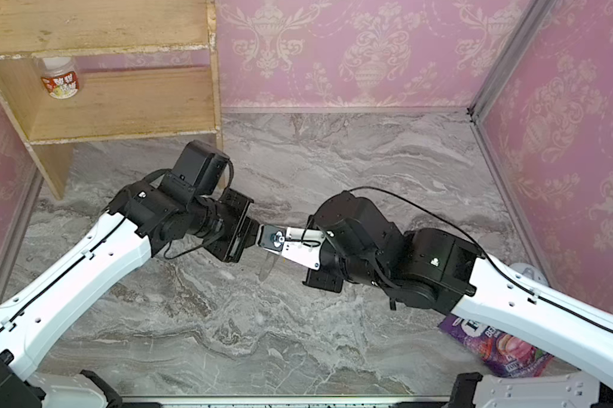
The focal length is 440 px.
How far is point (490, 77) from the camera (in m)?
1.177
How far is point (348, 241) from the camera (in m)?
0.515
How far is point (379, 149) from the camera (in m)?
1.151
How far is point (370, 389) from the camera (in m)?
0.786
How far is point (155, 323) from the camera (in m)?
0.865
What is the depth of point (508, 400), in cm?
58.5
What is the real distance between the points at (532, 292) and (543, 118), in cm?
73.2
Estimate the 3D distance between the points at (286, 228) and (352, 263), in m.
0.094
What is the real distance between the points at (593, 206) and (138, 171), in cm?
97.8
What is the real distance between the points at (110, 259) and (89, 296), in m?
0.045
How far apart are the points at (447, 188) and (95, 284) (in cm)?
88.4
